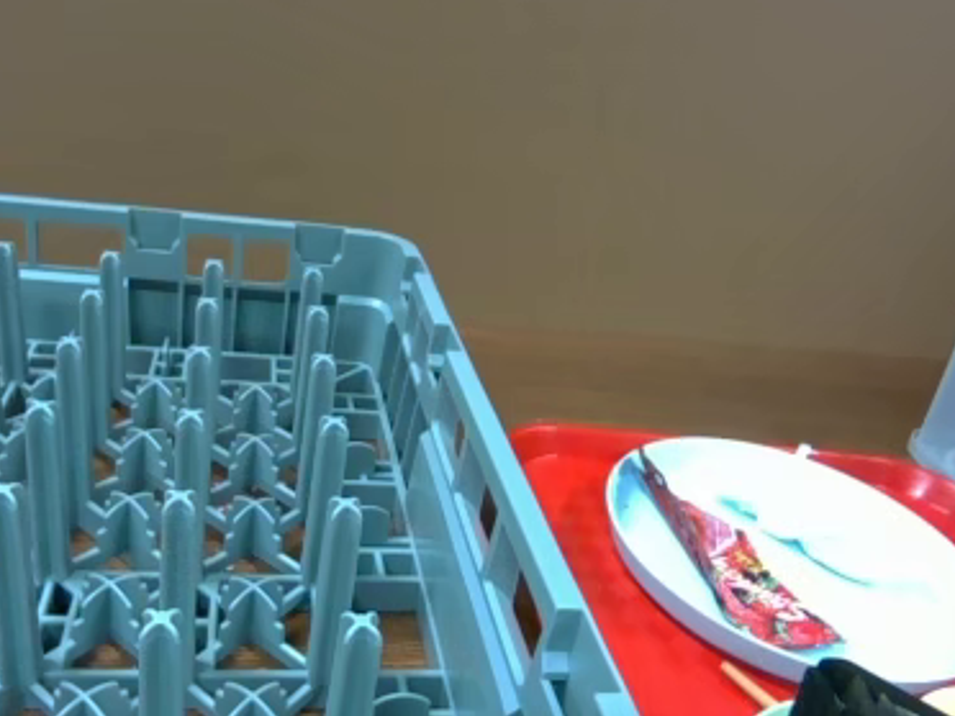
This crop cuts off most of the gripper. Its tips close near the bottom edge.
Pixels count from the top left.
Give me the fingertip distance to the plate at (x=915, y=617). (Unit: m) Roughly is fine.
0.39
